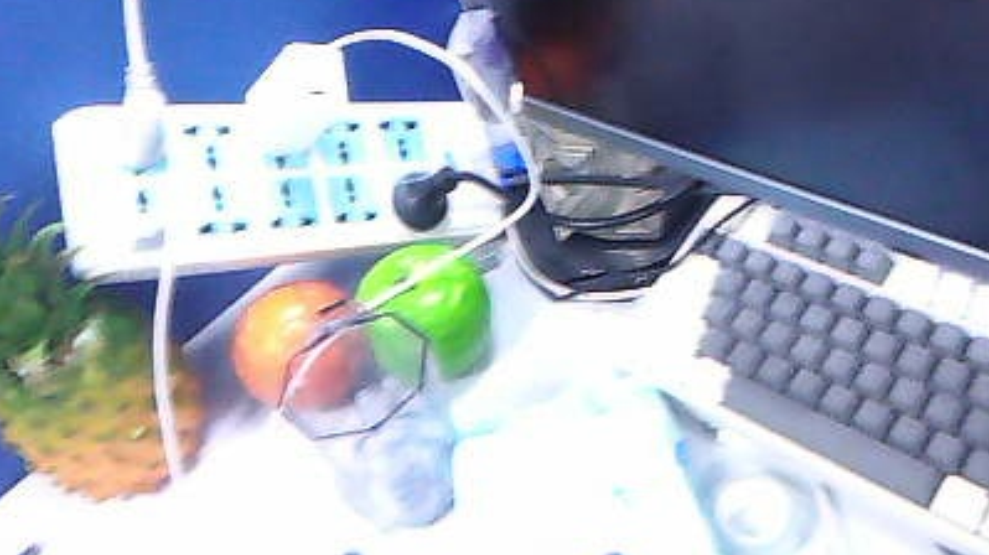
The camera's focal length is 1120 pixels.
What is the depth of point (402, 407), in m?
0.604
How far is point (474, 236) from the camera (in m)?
0.743
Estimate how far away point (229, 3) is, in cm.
69.8
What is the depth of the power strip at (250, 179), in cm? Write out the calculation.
Real span ≈ 27.1 cm
Opposite edges: (61, 196), (490, 159)
Apparent span = √((490 − 61)² + (196 − 159)²) = 431 px
Depth = focal length × real span / apparent span = 1120 × 27.1 / 431 = 70.4 cm
